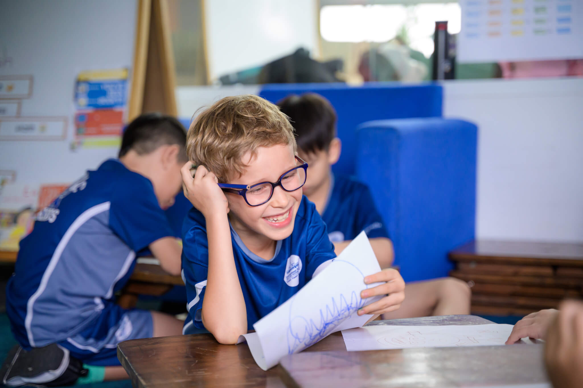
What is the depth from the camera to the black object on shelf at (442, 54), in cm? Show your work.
Edge pixels: (444, 21), (442, 79)
Actual size across the view ≈ 31.4 cm
Size in the image = √((444 - 442)² + (79 - 21)²) = 58 px
Focal length ≈ 500 px
Depth = focal length × actual size / size in the image = 500 × 31.4 / 58 = 270.7 cm
